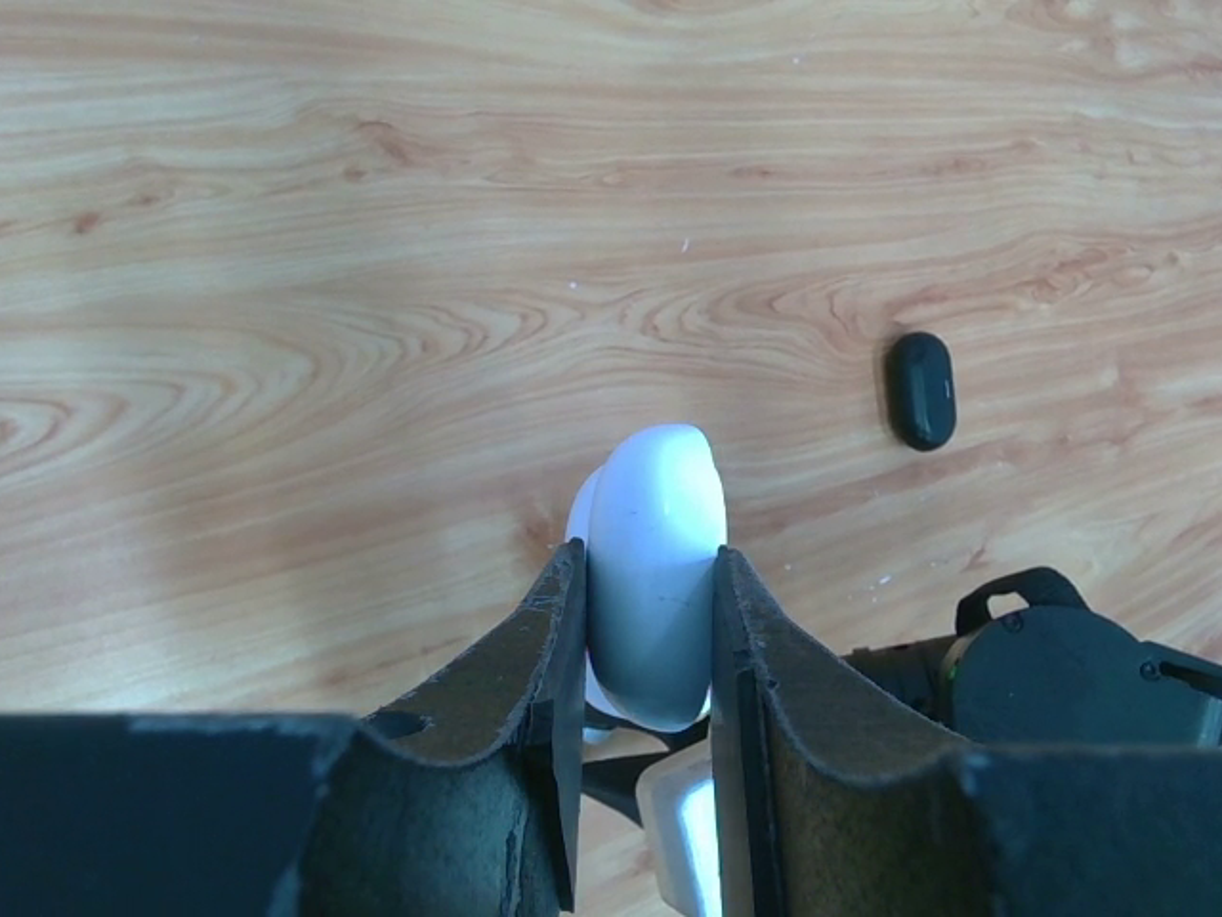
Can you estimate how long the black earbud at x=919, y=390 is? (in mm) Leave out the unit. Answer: 67
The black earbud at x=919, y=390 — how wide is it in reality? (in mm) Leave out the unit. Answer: 39
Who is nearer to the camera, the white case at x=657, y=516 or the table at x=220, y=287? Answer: white case
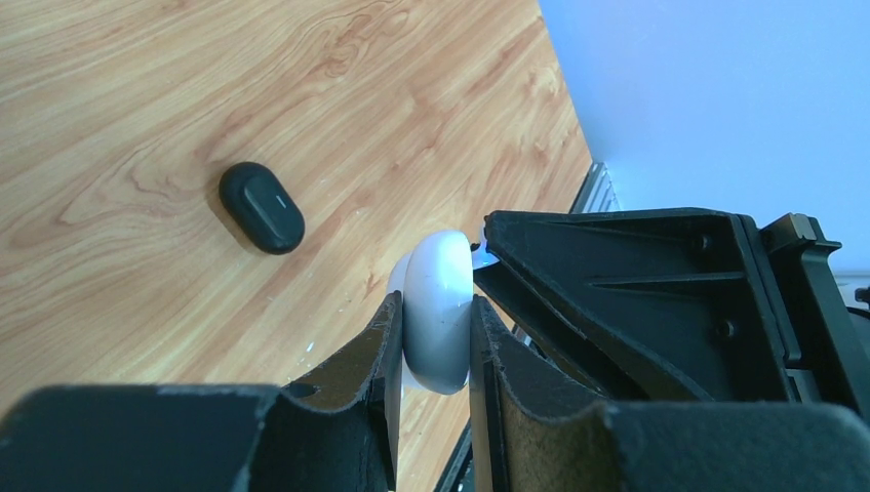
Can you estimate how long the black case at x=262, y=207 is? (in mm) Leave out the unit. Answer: 66
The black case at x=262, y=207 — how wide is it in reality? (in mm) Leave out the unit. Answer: 37
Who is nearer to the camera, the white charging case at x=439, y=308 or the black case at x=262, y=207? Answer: white charging case
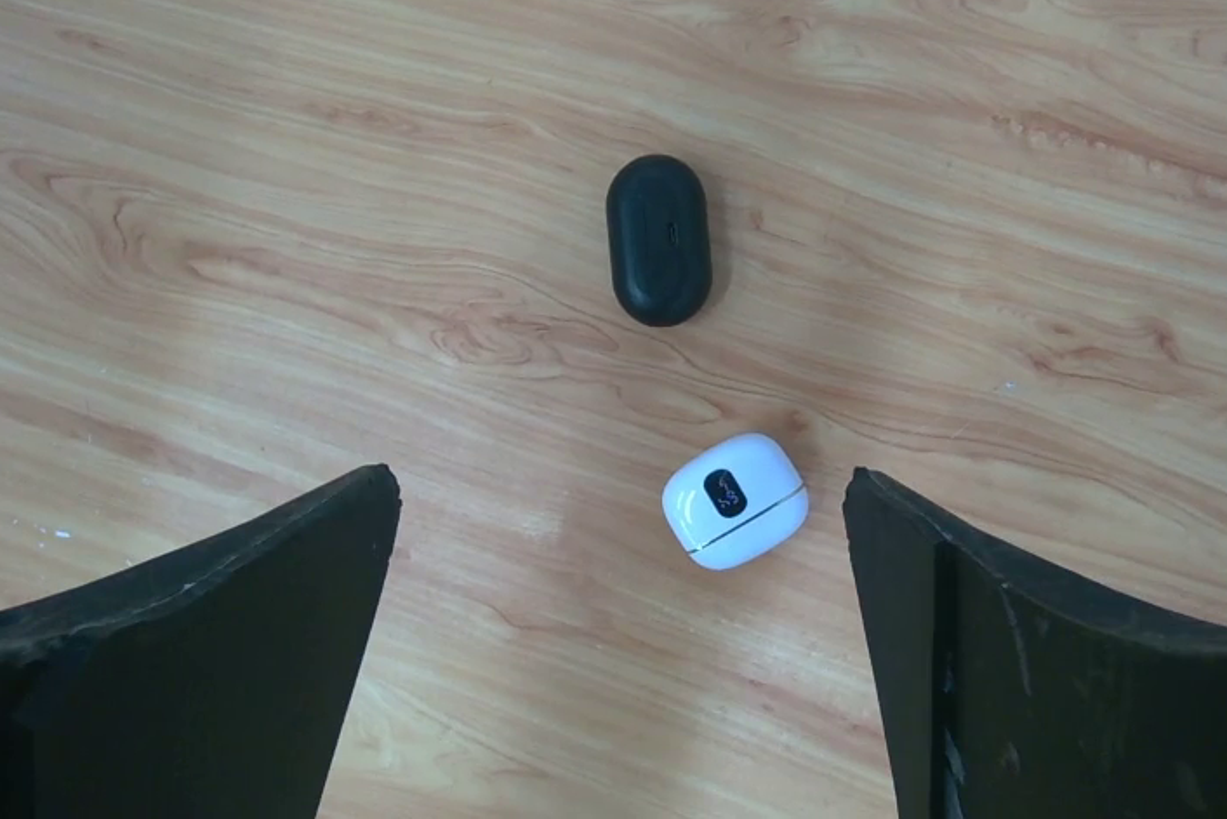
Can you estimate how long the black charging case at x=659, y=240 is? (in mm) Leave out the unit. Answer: 67
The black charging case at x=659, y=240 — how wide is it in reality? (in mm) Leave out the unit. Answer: 40
